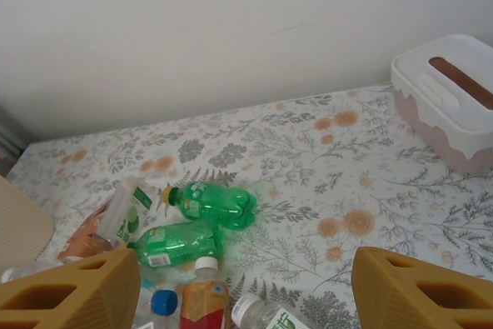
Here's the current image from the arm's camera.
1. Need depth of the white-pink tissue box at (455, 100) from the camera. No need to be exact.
About 411 mm
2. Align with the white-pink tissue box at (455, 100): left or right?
Right
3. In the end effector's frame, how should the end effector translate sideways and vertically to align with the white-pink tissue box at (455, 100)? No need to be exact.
Right by 267 mm; down by 59 mm
